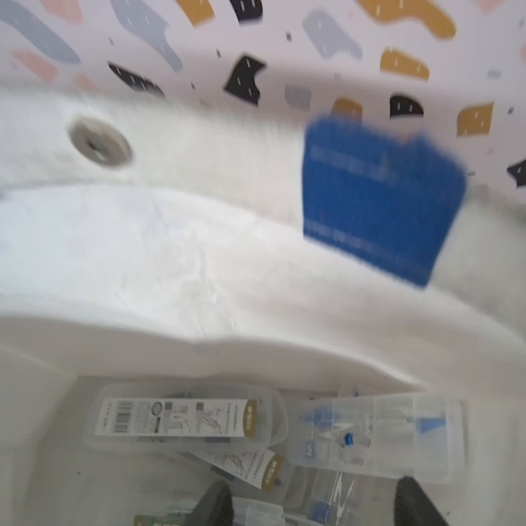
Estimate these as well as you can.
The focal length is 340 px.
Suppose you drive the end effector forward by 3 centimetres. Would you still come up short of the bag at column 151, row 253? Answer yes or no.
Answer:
Yes
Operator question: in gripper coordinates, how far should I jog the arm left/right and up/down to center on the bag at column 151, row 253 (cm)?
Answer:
left 6.6; up 4.3
